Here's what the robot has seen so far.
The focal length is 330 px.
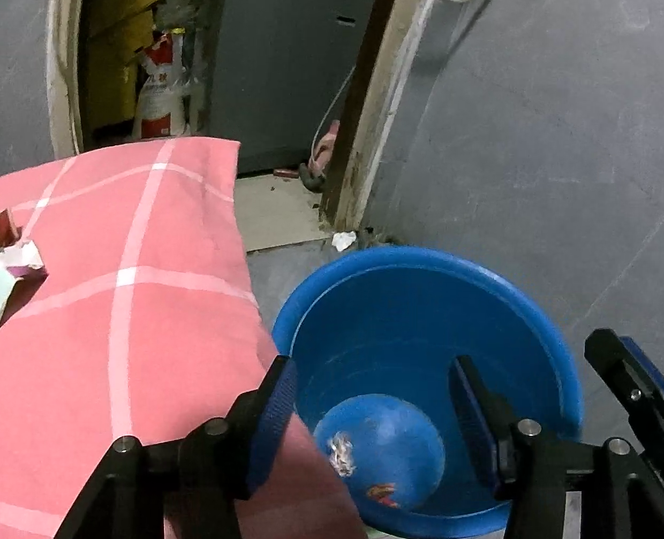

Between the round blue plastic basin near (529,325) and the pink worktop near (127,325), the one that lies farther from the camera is the round blue plastic basin.
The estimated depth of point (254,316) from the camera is 14.1 centimeters.
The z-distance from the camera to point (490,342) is 32.2 centimeters.
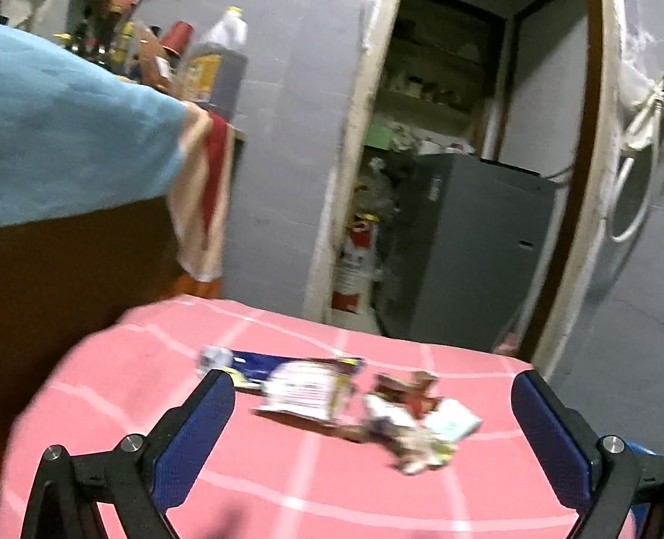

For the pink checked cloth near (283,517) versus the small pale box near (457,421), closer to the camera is the pink checked cloth.
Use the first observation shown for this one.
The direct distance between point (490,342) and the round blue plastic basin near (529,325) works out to 5.3 centimeters.
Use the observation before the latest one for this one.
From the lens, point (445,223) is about 77.2 centimeters away.
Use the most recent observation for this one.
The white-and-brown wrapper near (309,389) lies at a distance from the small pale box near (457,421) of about 12.9 centimeters.
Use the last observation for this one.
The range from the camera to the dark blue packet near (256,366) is 27.3 centimeters.
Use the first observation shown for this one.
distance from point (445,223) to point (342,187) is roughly 30.9 centimeters
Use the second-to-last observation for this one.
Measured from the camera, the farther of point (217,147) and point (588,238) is point (588,238).
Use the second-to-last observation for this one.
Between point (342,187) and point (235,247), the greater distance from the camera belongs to point (342,187).
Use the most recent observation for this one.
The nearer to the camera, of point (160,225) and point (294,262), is point (160,225).
